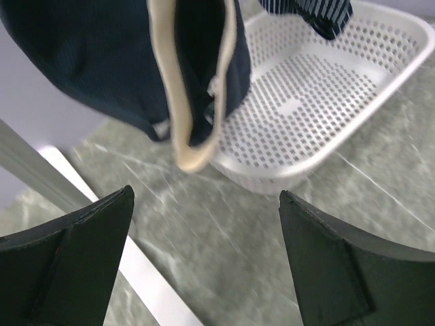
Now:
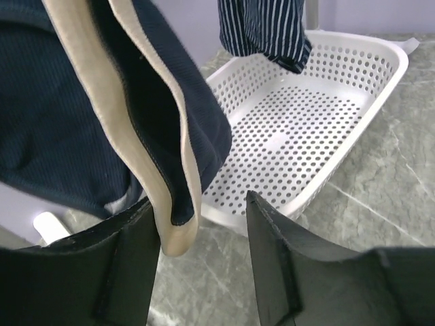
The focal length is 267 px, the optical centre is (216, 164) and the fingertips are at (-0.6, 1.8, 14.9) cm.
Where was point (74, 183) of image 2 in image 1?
[125, 98]
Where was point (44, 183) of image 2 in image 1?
[97, 94]
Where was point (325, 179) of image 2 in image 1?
[333, 149]
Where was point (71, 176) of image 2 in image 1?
[123, 90]
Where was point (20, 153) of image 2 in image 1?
[75, 58]
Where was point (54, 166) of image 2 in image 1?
[106, 77]
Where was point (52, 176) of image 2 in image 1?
[105, 88]
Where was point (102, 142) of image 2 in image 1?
[151, 61]
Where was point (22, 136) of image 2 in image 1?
[78, 40]
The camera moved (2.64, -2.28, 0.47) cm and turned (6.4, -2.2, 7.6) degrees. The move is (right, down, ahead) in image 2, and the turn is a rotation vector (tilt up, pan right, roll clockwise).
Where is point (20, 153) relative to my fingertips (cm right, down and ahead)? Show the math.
Same point in image 1: (75, 58)
Lens distortion: small
Without the rotation = (75, 58) rotated by (-6.4, 2.2, -7.6) degrees = (82, 110)
Shift in x = 82 - 20 = 62 px
Pixels from centre = 82 - 216 = -134 px
Depth = (focal length * move right - pixels from centre * move ahead) / shift = (267 * 2.64 - (-134) * 0.47) / 62 = (704.88 - (-62.98)) / 62 = 767.86 / 62 = 12.4 cm
Right of the camera = (x - centre x) * depth / focal length = (20 - 216) * 12.4 / 267 = -9.1 cm
Down from the camera = (y - centre y) * depth / focal length = (153 - 164) * 12.4 / 267 = -0.5 cm
Offset = (right, down, depth) - fingertips = (-9.1, -0.5, 12.4) - (-0.6, 1.8, 14.9) = (-8.5, -2.3, -2.5) cm
Would the fingertips close on that exact spot? no
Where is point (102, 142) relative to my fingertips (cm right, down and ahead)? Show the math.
Same point in image 1: (151, 61)
Lens distortion: small
Without the rotation = (151, 61) rotated by (-6.4, 2.2, -7.6) degrees = (153, 103)
Shift in x = 153 - 102 = 51 px
Pixels from centre = 153 - 216 = -63 px
Depth = (focal length * move right - pixels from centre * move ahead) / shift = (267 * 2.64 - (-63) * 0.47) / 51 = (704.88 - (-29.61)) / 51 = 734.49 / 51 = 14.4 cm
Right of the camera = (x - centre x) * depth / focal length = (102 - 216) * 14.4 / 267 = -6.1 cm
Down from the camera = (y - centre y) * depth / focal length = (142 - 164) * 14.4 / 267 = -1.2 cm
Offset = (right, down, depth) - fingertips = (-6.1, -1.2, 14.4) - (-0.6, 1.8, 14.9) = (-5.5, -3.0, -0.5) cm
Would the fingertips close on that exact spot? no
